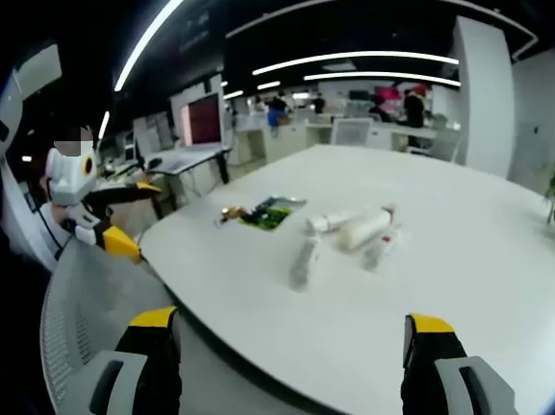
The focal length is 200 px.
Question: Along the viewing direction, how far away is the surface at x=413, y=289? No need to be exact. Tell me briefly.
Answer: 240 mm or so.

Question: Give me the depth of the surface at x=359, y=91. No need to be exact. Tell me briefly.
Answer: 3852 mm from the camera.

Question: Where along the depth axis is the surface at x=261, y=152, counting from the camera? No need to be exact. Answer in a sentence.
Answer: I'd estimate 3618 mm.

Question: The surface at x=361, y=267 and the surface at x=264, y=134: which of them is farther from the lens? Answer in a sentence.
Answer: It's the surface at x=264, y=134.

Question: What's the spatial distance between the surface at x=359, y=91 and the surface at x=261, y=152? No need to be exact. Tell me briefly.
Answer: Close to 2714 mm.

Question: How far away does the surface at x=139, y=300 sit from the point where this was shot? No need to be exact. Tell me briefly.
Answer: 299 mm or so.

